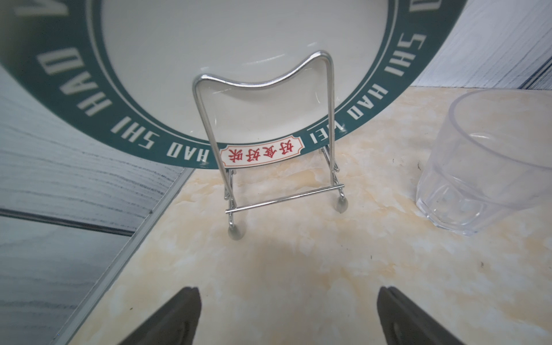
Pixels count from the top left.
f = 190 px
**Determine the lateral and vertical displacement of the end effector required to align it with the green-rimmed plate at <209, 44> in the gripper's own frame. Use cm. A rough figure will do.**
You'd move 3 centimeters to the left and 10 centimeters up.

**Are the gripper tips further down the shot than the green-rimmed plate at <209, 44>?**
Yes.

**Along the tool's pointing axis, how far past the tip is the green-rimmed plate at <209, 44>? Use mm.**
Something like 48 millimeters.

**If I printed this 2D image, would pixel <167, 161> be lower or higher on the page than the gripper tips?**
Pixel <167, 161> is higher in the 2D image.

